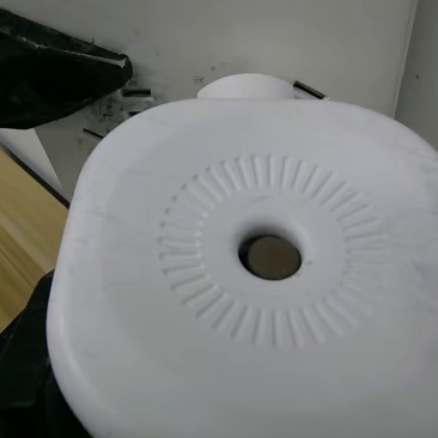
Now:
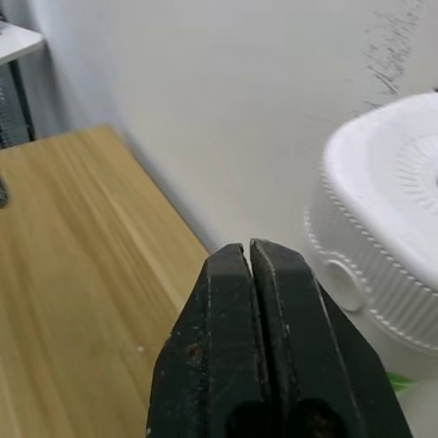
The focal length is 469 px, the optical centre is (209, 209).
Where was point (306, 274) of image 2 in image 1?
on the gripper
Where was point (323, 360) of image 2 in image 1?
on the gripper
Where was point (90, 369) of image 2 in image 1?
out of view
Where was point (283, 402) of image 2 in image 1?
on the gripper
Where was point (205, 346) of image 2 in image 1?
on the gripper
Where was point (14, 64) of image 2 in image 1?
out of view
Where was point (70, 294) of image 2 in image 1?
out of view
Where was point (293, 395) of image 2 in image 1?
on the gripper
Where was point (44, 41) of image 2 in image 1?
out of view
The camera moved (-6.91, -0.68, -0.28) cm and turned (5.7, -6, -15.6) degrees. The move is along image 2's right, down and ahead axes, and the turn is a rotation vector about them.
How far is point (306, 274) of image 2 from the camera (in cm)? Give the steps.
Same point in image 1: it moves with the camera, so can't triangulate
Depth by eye ≈ 7.7 cm
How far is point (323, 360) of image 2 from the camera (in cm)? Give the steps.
Same point in image 1: it moves with the camera, so can't triangulate
Depth by eye ≈ 6.3 cm
